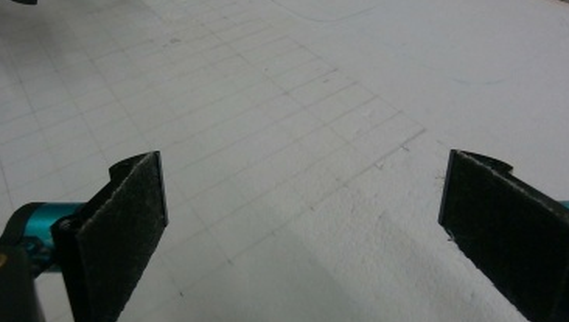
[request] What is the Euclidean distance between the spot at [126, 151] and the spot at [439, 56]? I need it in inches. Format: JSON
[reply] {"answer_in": 9.4}
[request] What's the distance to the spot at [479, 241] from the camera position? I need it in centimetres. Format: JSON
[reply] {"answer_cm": 8.5}
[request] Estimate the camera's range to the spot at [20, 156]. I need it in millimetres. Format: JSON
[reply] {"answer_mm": 180}
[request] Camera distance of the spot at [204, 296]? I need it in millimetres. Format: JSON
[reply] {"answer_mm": 137}
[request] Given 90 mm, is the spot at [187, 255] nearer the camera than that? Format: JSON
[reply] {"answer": false}
